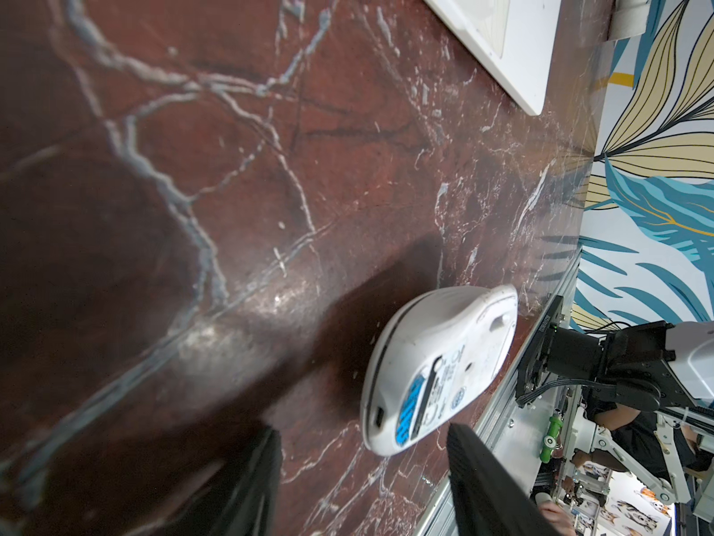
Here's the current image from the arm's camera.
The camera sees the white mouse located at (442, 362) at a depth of 0.115 meters.
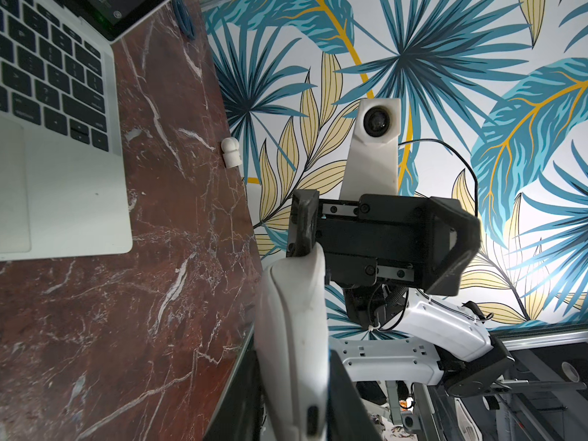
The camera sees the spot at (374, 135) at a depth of 0.203 meters.
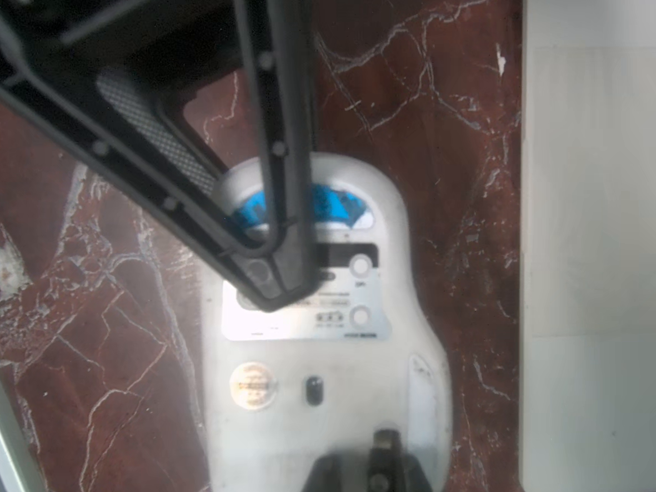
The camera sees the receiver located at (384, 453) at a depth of 0.089 meters.
